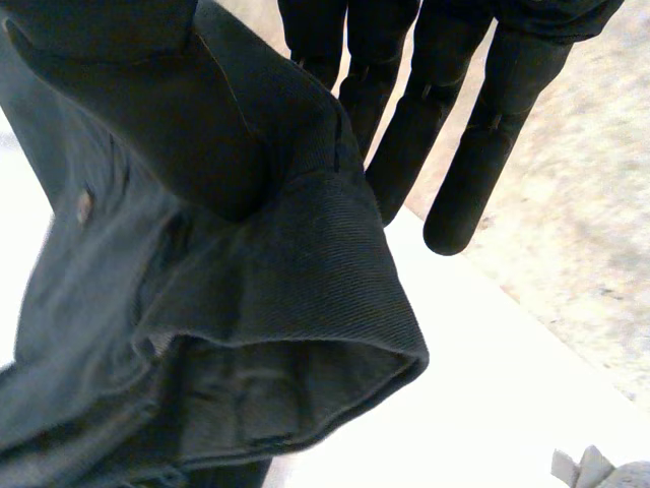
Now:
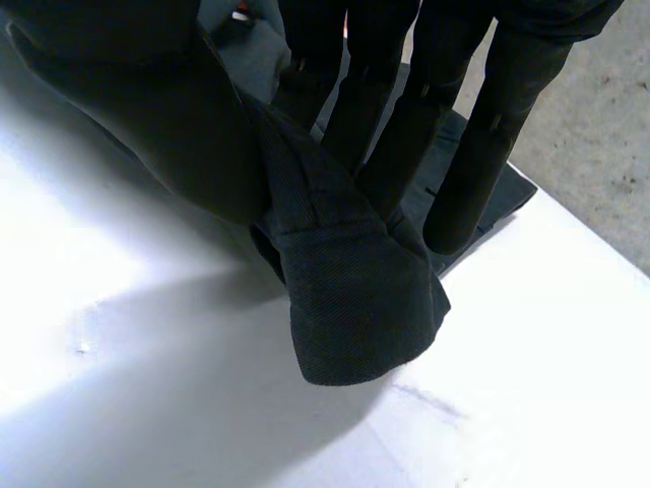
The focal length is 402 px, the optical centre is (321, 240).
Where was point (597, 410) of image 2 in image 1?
[405, 416]
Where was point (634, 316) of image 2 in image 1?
[469, 335]
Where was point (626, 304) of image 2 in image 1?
[466, 325]
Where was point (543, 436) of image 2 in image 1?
[356, 441]
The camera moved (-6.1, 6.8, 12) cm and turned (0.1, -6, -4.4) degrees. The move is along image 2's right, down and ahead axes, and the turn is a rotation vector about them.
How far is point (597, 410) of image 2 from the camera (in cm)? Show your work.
Match in image 1: (405, 416)
Lens distortion: small
Corrected for the turn = (405, 416) rotated by (-0.1, 6, 4.4) degrees = (436, 429)
Shift in x = 436 - 597 = -161 px
Pixels from centre = 436 - 321 = 115 px
Depth = (focal length * move right - pixels from centre * move ahead) / shift = (402 * (-6.1) - 115 * 12) / (-161) = (-2452.2 - 1380) / (-161) = -3832.2 / (-161) = 23.8 cm
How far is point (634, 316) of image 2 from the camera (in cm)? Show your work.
Match in image 1: (469, 335)
Lens distortion: small
Corrected for the turn = (469, 335) rotated by (-0.1, 6, 4.4) degrees = (511, 353)
Shift in x = 511 - 634 = -123 px
Pixels from centre = 511 - 321 = 190 px
Depth = (focal length * move right - pixels from centre * move ahead) / shift = (402 * (-6.1) - 190 * 12) / (-123) = (-2452.2 - 2280) / (-123) = -4732.2 / (-123) = 38.5 cm
